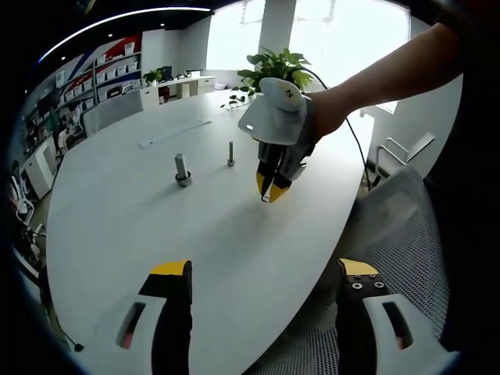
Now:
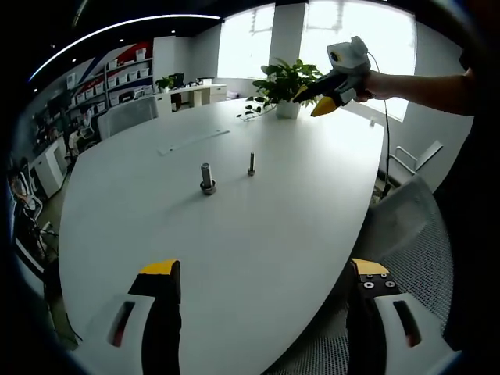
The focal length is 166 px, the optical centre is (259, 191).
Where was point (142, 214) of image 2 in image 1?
[120, 209]
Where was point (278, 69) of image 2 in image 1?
[264, 59]
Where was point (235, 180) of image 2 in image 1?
[214, 171]
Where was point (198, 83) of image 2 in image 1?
[186, 75]
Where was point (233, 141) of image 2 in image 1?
[214, 131]
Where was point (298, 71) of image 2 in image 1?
[285, 60]
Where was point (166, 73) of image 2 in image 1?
[155, 66]
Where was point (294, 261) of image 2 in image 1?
[272, 256]
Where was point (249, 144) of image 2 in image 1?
[230, 133]
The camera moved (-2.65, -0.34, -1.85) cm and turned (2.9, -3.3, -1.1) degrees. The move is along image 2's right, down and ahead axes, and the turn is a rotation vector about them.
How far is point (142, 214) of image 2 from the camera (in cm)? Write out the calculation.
Same point in image 1: (120, 209)
Lens distortion: too large to triangulate
Estimated depth: about 28.2 cm
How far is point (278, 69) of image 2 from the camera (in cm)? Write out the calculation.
Same point in image 1: (264, 59)
Lens distortion: too large to triangulate
Estimated depth: about 71.1 cm
